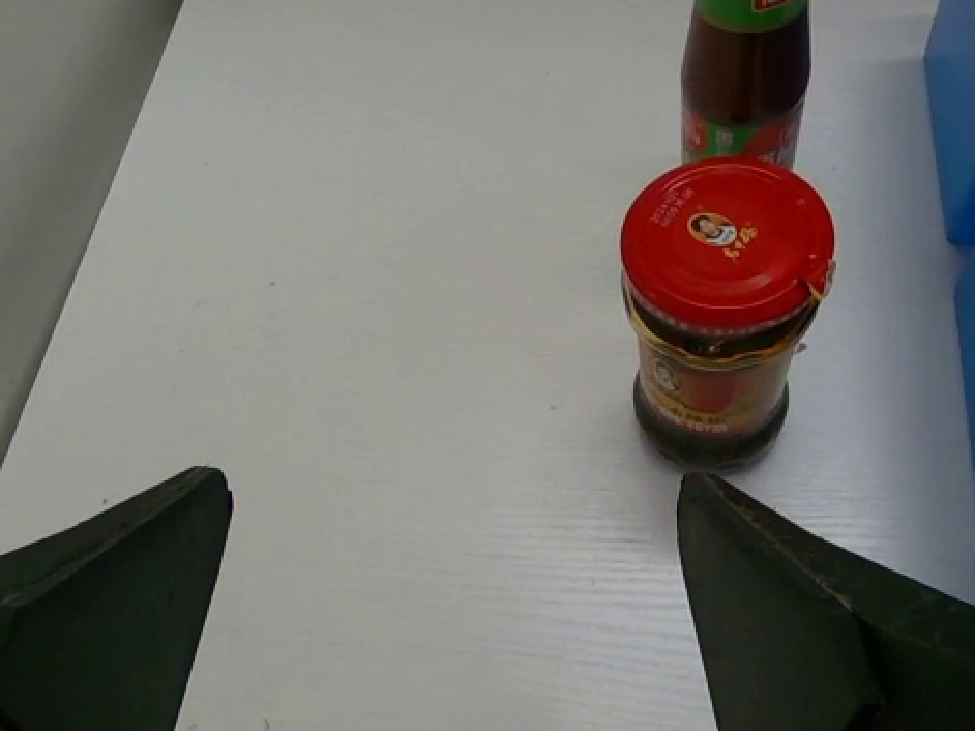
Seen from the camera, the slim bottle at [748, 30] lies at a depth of 304 mm.
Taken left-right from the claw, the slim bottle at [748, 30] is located 106 mm right.
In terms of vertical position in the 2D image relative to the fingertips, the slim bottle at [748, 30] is further up.
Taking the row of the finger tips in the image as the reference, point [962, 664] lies below it.
